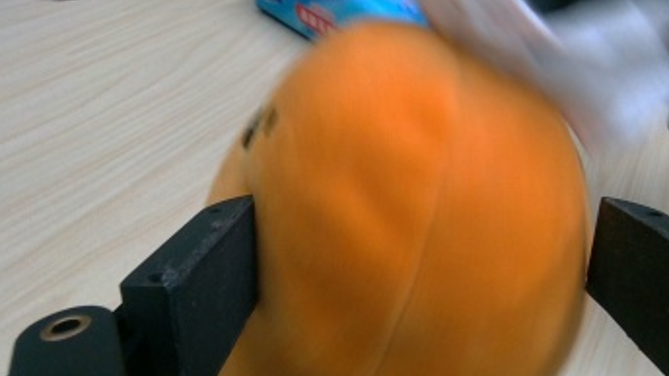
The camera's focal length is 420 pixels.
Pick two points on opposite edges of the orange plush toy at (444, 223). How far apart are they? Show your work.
Physical size ≈ 7.1 cm
Edge pixels: (257, 223), (588, 223)
Apparent size = 588 − 257 = 331 px
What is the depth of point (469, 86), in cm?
9.8
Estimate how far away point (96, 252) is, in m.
0.193
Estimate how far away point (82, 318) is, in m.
0.061
